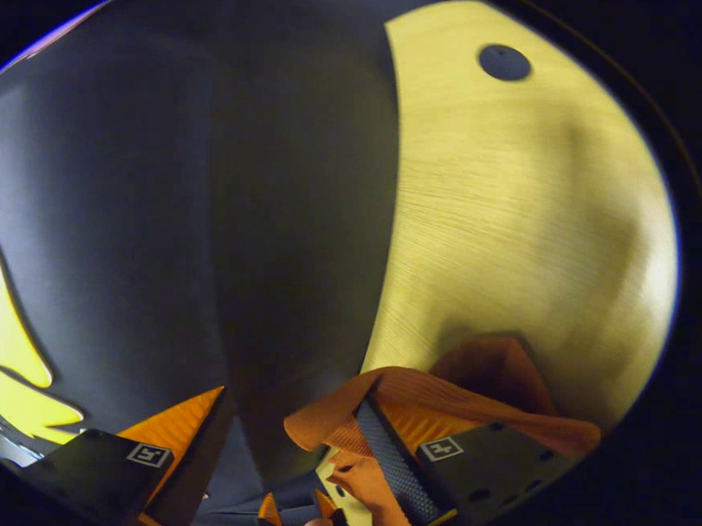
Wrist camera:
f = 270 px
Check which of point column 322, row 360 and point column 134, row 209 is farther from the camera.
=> point column 322, row 360
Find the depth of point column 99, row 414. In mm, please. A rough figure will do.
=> 110
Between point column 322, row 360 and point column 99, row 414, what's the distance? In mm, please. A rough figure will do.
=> 255
